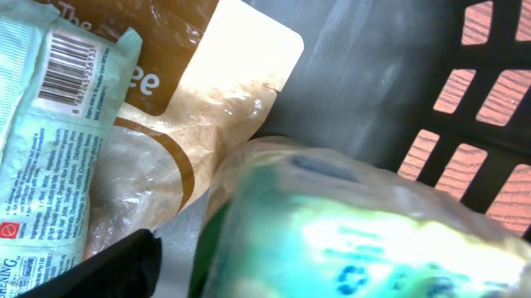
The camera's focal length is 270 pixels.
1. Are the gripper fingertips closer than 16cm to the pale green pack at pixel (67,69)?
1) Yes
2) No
1) Yes
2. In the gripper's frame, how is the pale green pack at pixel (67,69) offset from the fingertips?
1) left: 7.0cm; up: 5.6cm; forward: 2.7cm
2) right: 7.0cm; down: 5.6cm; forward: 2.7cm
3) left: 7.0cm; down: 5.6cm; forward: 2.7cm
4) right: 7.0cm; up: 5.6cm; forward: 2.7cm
1) left: 7.0cm; up: 5.6cm; forward: 2.7cm
